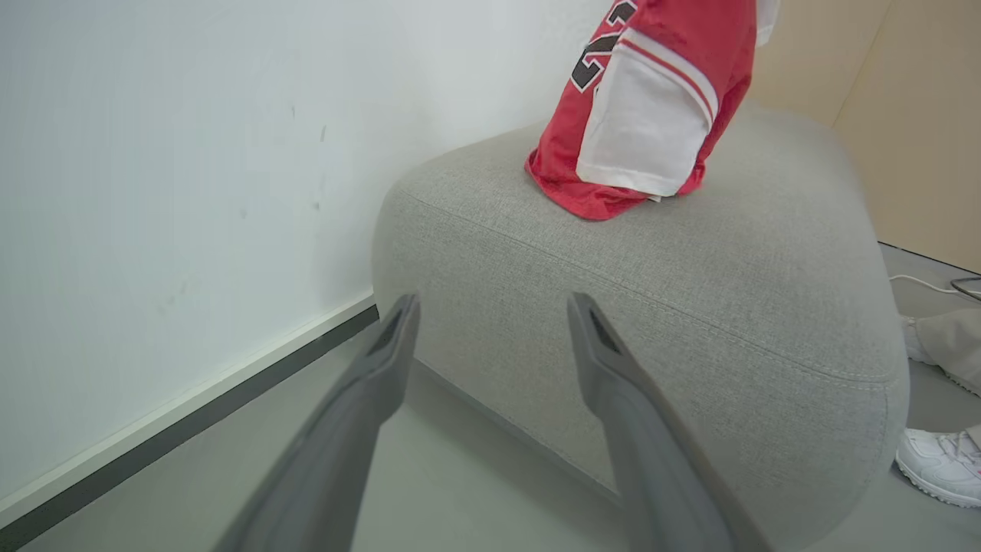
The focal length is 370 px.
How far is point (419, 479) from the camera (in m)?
0.476
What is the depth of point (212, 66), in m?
0.357
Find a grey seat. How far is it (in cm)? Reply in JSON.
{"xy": [730, 274], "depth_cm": 30.6}
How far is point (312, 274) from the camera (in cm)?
54.8
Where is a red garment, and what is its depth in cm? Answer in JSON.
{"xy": [679, 43], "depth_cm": 29.3}
